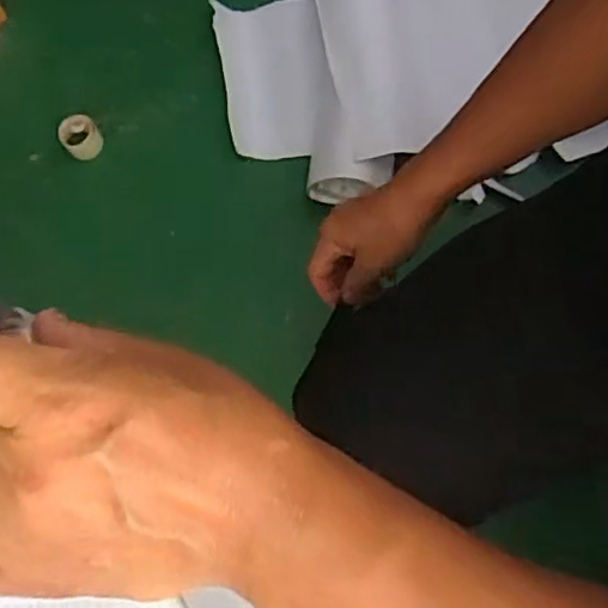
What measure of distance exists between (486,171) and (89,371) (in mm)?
390

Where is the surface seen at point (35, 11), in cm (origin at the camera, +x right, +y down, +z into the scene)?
(-41.1, -44.4, 100.5)

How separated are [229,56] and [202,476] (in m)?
0.785

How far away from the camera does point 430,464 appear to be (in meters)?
0.564

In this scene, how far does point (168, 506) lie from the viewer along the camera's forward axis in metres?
0.239

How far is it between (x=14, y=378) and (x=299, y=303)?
725 mm

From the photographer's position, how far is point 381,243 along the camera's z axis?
0.579 meters

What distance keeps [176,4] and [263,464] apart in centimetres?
82.2

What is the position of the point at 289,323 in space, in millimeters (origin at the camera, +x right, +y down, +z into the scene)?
(-21, 23, 940)

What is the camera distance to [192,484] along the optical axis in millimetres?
241

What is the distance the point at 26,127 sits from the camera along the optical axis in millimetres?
1010

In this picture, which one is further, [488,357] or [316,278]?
[316,278]

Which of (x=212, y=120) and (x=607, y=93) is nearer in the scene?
(x=607, y=93)

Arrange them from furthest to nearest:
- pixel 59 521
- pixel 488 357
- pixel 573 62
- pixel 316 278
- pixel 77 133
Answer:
1. pixel 77 133
2. pixel 316 278
3. pixel 488 357
4. pixel 573 62
5. pixel 59 521

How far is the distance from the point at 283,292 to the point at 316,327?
62 millimetres

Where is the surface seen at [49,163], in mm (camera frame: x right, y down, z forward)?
(-382, -210, 1025)

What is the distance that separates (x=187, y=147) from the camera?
35.12 inches

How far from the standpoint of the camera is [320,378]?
58.2 centimetres

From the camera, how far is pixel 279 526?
24.5 cm

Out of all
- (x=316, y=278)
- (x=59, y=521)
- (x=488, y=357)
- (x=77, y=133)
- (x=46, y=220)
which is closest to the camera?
(x=59, y=521)

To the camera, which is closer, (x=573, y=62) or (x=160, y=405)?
(x=160, y=405)

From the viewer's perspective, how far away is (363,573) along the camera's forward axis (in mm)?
243

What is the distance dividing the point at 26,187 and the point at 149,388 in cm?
88.3
